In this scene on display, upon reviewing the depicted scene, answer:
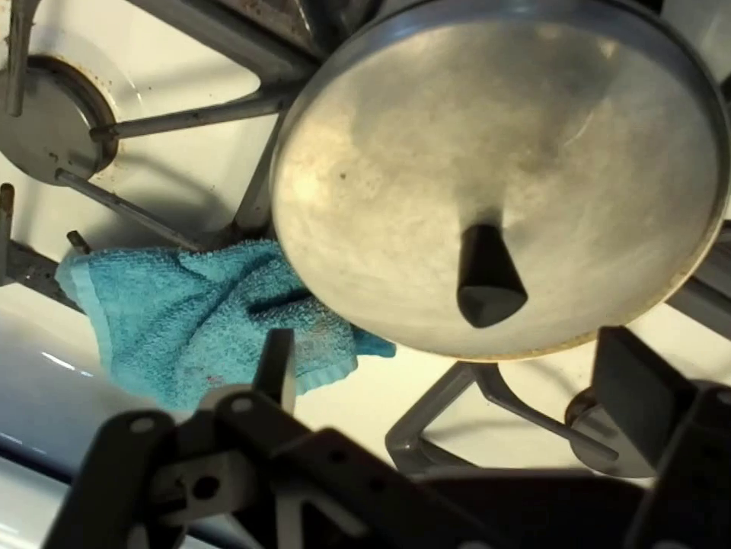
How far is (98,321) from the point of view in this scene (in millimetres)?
311

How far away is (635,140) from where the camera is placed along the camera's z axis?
6.53 inches

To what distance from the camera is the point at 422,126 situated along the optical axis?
0.549 feet

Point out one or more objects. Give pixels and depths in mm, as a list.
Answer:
- domed silver lid [507, 175]: 176 mm
- crumpled turquoise cloth [194, 320]: 304 mm

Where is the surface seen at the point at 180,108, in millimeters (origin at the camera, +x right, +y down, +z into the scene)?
(-103, -92, 305)

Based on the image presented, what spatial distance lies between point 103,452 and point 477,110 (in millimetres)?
129

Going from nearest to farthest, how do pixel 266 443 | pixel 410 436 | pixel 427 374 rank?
pixel 266 443, pixel 427 374, pixel 410 436

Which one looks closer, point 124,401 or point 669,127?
point 669,127

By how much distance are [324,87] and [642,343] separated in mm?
112

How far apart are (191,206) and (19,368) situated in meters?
0.178

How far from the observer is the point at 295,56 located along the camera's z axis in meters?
0.249

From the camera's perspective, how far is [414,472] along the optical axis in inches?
16.67

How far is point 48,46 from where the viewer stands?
0.287m

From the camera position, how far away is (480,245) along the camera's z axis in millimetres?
180

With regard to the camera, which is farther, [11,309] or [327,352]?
[11,309]

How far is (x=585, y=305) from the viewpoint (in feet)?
0.726

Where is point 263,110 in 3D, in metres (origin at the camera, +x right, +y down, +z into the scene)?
(-0.045, -0.072, 0.244)
